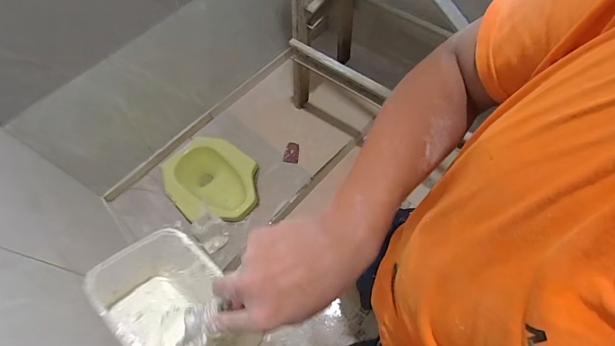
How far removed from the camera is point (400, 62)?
1.834m

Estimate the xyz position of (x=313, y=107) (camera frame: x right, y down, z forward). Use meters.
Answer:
(0.027, -0.317, 1.702)

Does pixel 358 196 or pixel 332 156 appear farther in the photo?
pixel 332 156

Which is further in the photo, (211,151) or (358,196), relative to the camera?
(211,151)

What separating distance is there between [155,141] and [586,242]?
1585 millimetres

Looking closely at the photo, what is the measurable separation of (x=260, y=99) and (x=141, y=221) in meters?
0.767

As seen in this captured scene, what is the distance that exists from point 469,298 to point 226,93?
155.7 cm

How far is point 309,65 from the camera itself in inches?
52.40

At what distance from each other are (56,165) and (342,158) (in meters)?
1.104

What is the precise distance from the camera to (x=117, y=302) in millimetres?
408

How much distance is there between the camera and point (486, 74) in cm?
31.6

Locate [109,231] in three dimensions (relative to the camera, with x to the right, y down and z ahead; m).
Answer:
(-0.834, 0.247, 1.468)

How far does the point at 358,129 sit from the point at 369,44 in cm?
44.8

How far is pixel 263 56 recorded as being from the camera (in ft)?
5.422

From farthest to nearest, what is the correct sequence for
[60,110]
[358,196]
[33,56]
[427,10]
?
[427,10] → [60,110] → [33,56] → [358,196]

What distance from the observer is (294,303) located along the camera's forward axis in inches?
10.95

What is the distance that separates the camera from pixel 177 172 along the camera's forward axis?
1621mm

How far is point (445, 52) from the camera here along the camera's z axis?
0.353 metres

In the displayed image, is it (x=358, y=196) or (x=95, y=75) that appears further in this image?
(x=95, y=75)

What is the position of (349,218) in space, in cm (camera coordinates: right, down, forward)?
(3.6, 3.9, 29.9)

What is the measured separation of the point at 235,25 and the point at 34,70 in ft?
2.428

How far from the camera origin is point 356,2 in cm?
150.7

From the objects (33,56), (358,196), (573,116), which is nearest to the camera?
(573,116)
